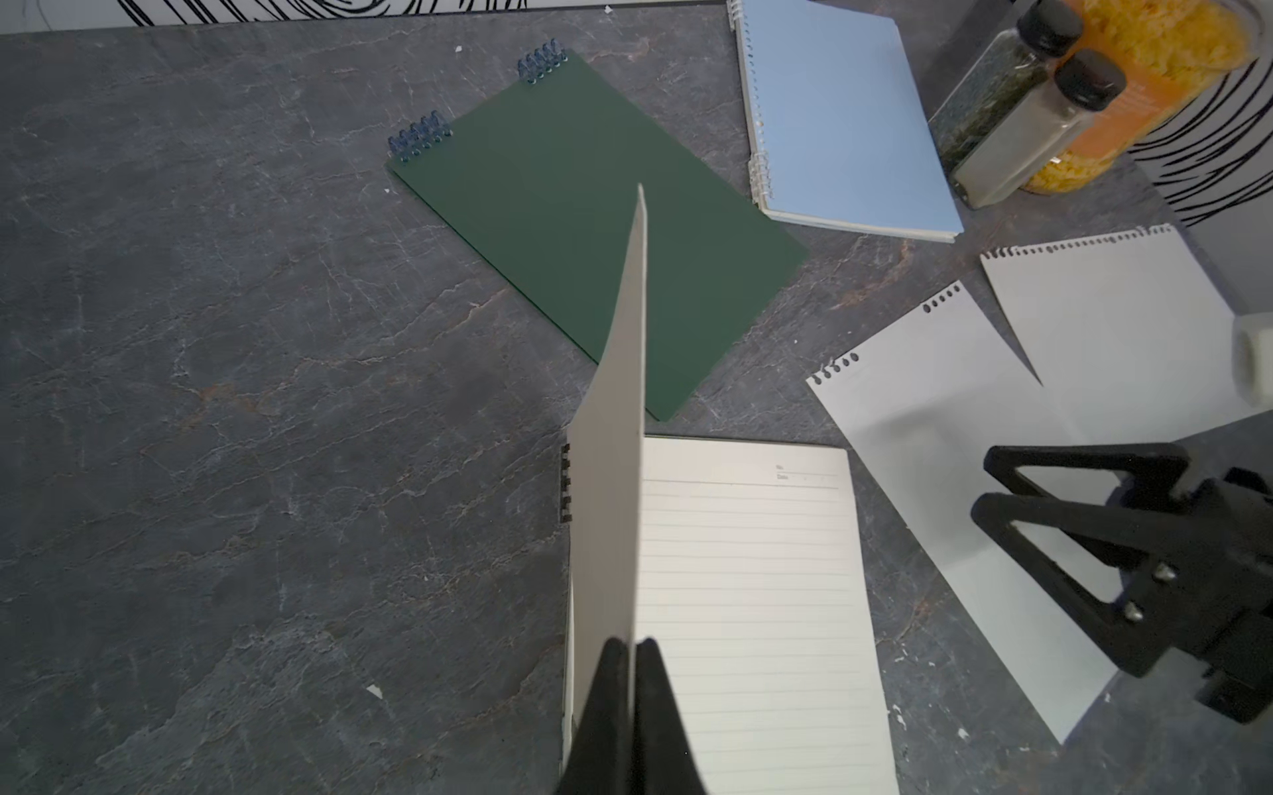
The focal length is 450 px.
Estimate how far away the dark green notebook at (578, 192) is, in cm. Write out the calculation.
Actual span ≈ 26.3 cm
Edges: (483, 103), (736, 339)
Span in the image = sqrt((736 - 483)^2 + (339 - 103)^2) = 346 px
Depth = focal length * actual span / span in the image = 450 * 26.3 / 346 = 34.2 cm
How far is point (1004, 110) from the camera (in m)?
0.370
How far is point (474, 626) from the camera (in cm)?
23.6
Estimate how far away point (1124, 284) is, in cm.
40.8
